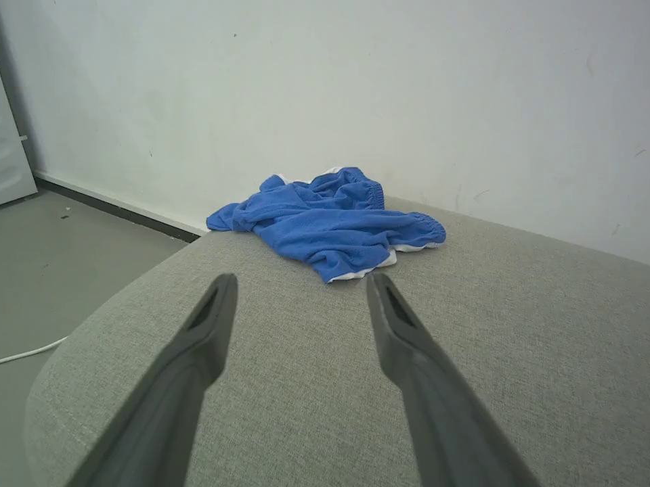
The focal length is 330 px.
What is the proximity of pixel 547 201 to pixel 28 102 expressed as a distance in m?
1.564

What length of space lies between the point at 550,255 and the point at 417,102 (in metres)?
0.354

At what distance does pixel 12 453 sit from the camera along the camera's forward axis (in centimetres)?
53.3

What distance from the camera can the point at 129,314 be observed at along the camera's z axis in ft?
1.000

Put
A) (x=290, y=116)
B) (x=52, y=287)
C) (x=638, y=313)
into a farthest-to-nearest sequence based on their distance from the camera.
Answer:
(x=52, y=287)
(x=290, y=116)
(x=638, y=313)

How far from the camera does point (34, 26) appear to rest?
0.912 meters

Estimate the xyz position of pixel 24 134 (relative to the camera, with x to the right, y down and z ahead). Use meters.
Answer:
(-1.137, -0.414, 1.196)

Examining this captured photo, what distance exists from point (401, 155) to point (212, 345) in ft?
2.124

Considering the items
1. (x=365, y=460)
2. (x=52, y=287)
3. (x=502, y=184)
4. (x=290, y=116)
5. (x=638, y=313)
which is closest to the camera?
(x=365, y=460)

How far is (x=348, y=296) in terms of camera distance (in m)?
0.315

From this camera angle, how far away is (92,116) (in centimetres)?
98.7

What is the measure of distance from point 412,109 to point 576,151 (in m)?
0.277

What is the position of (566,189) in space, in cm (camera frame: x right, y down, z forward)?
(41.3, -9.3, 57.9)

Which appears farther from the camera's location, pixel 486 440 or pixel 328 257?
pixel 328 257

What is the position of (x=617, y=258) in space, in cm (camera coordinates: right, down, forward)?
(37.3, 2.0, 43.0)

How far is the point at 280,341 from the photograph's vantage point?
0.272 meters

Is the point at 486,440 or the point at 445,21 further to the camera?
the point at 445,21

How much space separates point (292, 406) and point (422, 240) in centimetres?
22.1

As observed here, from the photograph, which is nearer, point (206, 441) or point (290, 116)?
point (206, 441)

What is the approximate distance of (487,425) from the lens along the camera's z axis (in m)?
0.060

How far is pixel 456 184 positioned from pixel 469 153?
0.208 feet

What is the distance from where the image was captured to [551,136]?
1.813ft

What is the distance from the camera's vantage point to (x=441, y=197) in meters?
0.675
